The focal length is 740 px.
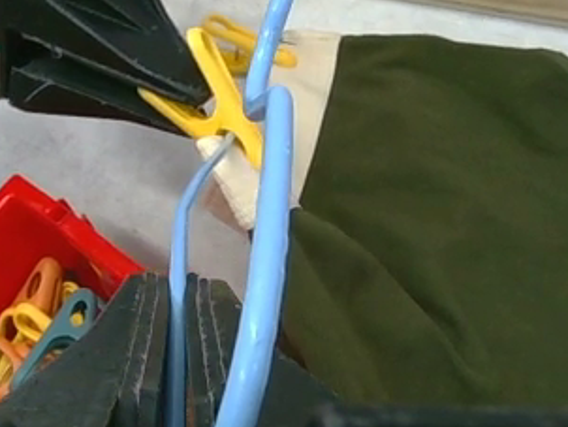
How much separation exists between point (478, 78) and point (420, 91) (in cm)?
3.0

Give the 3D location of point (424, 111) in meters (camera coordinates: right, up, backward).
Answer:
(0.071, 0.052, -0.392)

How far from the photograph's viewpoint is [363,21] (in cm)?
44.6

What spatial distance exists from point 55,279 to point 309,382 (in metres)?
0.278

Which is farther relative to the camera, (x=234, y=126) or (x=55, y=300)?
(x=55, y=300)

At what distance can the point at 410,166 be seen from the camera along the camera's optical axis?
376mm

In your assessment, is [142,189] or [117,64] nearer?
[117,64]

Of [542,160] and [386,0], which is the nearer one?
[542,160]

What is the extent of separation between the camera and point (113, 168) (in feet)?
1.361

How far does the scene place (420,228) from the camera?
35.7cm

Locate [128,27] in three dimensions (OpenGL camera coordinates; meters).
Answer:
(-0.059, 0.071, -0.275)

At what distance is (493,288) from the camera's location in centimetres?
34.3

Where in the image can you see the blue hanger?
(269, 192)

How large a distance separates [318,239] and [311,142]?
62 millimetres

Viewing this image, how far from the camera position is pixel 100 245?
0.302 m

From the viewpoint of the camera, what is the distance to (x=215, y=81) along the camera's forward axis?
26.3 centimetres

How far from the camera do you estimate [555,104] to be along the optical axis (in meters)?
0.380

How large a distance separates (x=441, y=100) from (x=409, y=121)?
0.069 feet
